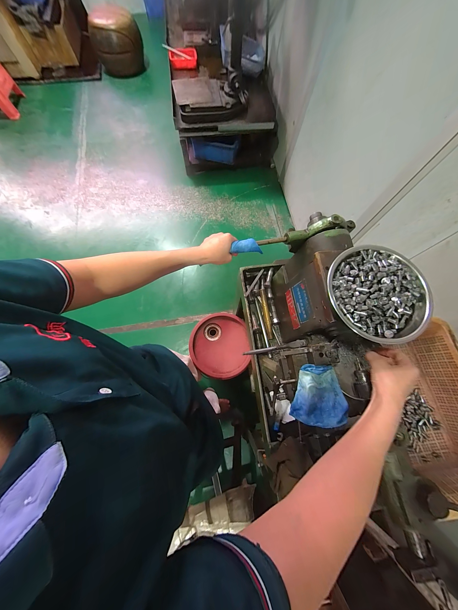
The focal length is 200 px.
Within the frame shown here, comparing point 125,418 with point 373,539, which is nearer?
point 125,418

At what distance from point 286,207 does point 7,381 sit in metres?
1.786

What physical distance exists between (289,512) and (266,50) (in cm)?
247.9

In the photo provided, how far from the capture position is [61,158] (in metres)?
1.813

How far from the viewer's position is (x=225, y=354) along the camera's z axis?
0.937 m

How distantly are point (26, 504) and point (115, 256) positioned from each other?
315 mm

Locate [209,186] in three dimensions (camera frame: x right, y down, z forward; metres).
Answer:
(-0.164, -1.005, 1.715)

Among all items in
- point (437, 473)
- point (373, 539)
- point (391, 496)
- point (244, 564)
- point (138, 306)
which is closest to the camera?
point (244, 564)

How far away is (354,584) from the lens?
0.578m

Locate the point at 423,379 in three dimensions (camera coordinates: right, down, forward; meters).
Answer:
(0.574, 0.221, 0.595)

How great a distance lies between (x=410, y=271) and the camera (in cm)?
34.6

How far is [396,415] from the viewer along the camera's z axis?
292 mm

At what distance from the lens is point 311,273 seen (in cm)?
46.7

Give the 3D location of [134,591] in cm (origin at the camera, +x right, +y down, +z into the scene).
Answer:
(-6.0, 18.1, 12.7)

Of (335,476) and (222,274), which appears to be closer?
(335,476)

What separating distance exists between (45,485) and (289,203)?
1811mm

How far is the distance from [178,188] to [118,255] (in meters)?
1.582

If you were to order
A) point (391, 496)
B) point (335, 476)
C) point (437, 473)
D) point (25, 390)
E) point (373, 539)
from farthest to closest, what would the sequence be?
point (373, 539) > point (437, 473) > point (391, 496) > point (335, 476) > point (25, 390)

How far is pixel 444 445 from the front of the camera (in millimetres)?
538

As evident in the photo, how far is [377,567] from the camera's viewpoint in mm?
593

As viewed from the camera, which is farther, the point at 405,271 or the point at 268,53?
the point at 268,53

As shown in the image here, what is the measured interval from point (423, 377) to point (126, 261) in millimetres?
841

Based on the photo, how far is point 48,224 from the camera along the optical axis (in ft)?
5.221
